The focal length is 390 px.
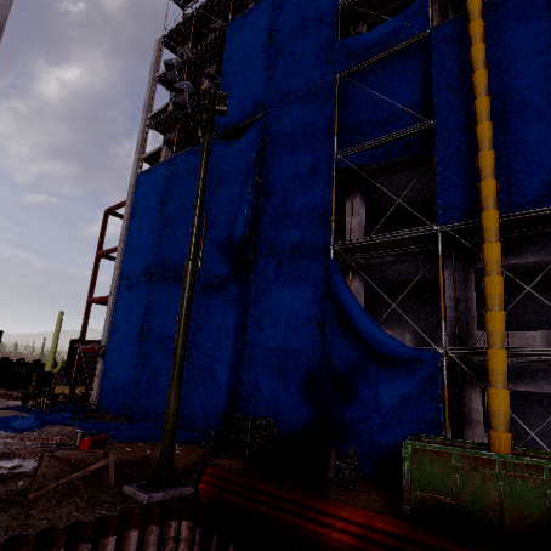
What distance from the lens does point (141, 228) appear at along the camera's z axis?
25.0 m

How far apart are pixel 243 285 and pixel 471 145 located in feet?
34.2

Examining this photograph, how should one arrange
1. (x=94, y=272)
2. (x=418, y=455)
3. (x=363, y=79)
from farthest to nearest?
(x=94, y=272) → (x=363, y=79) → (x=418, y=455)

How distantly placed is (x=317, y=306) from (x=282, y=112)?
33.1ft

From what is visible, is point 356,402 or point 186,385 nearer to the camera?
point 356,402

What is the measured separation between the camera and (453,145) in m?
13.2

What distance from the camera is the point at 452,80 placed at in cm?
1381

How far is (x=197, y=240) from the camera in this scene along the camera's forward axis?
35.5 ft

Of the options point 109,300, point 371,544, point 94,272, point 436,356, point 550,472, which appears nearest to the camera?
point 371,544

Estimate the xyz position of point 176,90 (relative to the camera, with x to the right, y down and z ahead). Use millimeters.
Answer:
(-2815, -5225, 10848)

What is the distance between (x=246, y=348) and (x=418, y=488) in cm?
930

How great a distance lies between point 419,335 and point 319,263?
6.51 m

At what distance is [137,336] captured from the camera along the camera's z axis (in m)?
22.2

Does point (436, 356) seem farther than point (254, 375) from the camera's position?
No

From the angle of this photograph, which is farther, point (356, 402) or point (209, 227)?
point (209, 227)

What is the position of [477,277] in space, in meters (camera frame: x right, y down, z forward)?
(8.37, 0.07, 16.49)

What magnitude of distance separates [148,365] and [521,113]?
19.5 metres

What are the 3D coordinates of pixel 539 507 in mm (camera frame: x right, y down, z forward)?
(5079, 4489, 7710)

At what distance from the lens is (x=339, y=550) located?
6609 millimetres

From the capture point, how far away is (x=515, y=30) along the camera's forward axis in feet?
42.1

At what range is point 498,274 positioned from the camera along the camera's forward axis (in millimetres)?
10727

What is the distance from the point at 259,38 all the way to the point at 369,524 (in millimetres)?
23380

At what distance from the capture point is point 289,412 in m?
14.7
